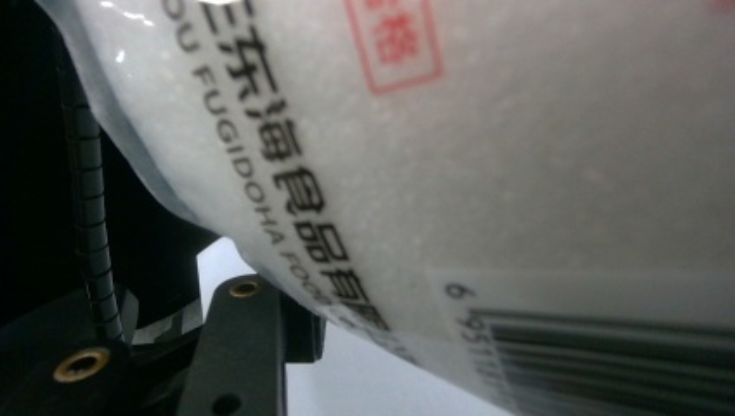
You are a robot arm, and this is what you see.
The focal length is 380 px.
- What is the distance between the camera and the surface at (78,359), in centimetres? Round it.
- 7 cm from the camera.
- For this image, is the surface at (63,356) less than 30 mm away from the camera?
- No
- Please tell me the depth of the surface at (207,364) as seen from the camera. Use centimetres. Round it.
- About 6 cm.
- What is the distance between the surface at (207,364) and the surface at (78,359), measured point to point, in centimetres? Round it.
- Close to 2 cm.
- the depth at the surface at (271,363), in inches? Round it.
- I'd say 3 in.
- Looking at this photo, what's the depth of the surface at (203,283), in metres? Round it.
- The surface at (203,283) sits about 0.34 m away.
